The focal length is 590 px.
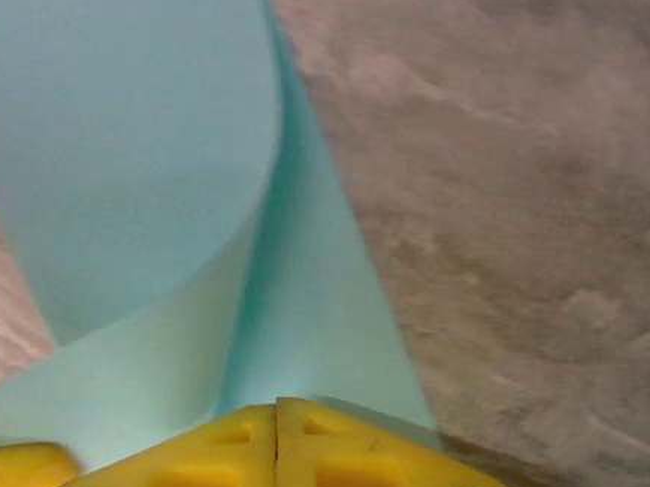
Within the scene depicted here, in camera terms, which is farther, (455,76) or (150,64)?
(150,64)

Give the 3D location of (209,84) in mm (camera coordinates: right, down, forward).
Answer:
(-18, -25, 88)

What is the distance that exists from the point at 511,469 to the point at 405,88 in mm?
53

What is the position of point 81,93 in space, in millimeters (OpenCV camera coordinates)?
(-47, -29, 107)

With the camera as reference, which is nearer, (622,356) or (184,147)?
(622,356)

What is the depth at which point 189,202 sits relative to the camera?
0.329ft

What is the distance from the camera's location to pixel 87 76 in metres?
0.104

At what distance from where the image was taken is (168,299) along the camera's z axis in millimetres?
109

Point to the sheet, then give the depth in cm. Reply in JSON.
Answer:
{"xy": [91, 75], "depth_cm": 10.3}

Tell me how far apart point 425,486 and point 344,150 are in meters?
0.042

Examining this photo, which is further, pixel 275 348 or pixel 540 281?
pixel 275 348

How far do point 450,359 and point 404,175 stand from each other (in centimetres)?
2.6

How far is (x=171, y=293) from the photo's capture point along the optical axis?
110 mm

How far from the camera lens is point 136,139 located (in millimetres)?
102

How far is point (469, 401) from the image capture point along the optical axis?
0.082 meters

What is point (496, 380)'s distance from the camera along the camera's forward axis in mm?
79

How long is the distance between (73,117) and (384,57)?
70 millimetres

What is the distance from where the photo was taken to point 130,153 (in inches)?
4.11
